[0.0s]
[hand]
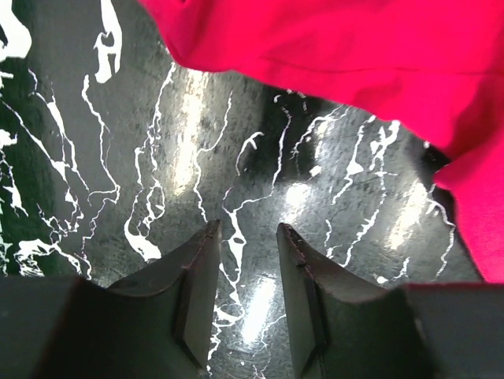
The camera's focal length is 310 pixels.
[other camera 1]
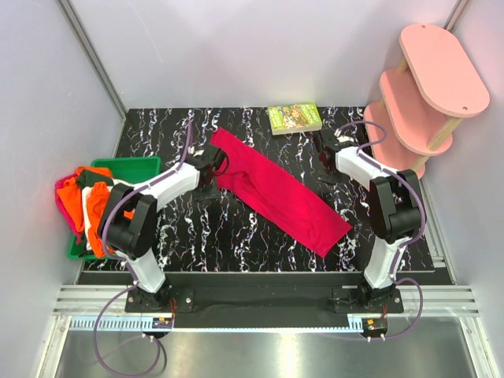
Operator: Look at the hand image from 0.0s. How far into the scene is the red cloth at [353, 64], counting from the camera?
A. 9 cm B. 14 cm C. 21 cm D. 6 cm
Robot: B.
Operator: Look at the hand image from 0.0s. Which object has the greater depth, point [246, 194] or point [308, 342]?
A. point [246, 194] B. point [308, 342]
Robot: A.
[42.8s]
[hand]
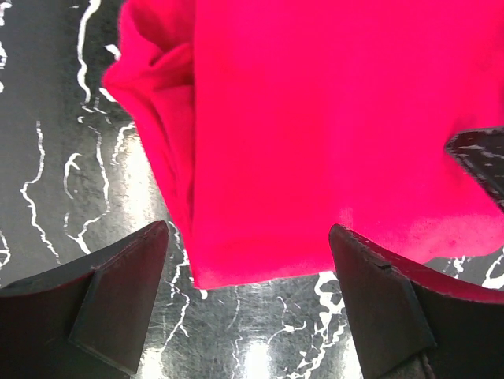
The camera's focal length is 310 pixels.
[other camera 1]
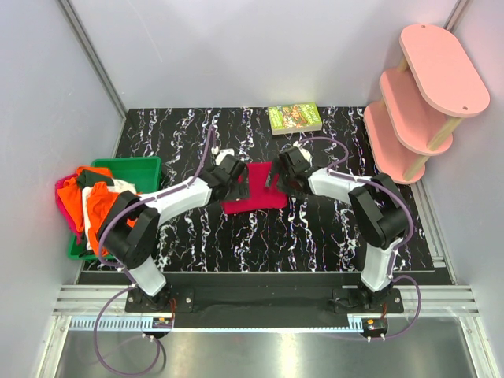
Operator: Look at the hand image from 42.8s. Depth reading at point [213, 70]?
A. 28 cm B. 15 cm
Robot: B.
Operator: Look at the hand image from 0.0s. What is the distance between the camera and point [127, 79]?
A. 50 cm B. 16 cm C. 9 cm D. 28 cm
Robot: B.
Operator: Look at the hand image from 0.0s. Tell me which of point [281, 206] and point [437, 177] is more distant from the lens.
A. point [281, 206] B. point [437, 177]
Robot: A.
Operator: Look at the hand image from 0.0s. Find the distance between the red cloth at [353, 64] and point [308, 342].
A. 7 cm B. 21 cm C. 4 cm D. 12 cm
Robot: D.
